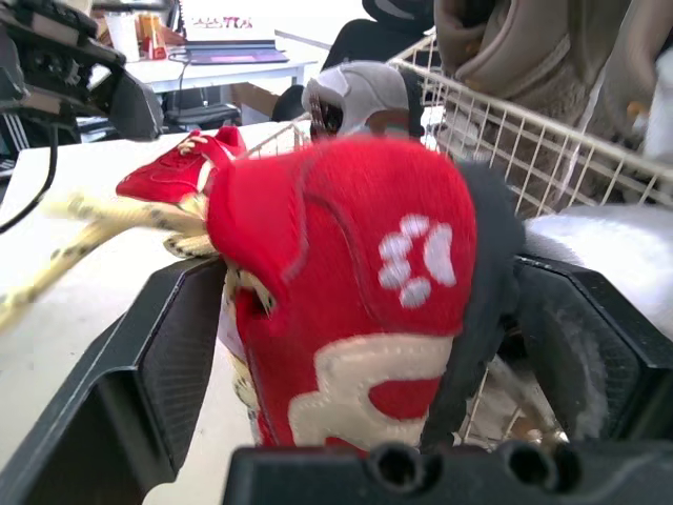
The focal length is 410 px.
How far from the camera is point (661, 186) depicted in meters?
0.122

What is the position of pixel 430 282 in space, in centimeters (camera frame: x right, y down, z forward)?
(1.8, 0.6, 7.7)

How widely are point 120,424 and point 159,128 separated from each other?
6.64 inches

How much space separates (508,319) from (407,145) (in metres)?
0.047

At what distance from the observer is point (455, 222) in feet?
0.253

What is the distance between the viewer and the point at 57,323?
32.1cm

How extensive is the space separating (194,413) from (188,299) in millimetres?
23

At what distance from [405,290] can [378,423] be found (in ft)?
0.096

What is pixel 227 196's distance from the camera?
3.27 inches

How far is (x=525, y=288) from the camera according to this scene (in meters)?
0.093

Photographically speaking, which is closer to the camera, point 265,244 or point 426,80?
point 265,244

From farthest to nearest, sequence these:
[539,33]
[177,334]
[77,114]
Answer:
[77,114], [539,33], [177,334]

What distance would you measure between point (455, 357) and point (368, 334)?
2.2cm

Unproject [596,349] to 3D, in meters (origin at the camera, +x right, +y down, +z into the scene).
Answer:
(0.045, 0.017, 0.069)

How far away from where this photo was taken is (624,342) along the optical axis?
0.064m

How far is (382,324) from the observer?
7.8 centimetres

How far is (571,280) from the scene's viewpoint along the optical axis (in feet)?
0.257

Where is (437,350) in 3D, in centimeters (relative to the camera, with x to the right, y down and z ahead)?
(2.1, 2.0, 8.1)

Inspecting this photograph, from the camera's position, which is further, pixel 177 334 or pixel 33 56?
pixel 33 56

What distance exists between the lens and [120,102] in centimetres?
21.7

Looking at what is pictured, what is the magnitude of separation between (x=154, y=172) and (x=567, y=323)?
475 mm

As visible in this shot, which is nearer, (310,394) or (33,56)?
(310,394)

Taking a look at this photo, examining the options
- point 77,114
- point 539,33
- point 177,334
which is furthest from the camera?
point 77,114
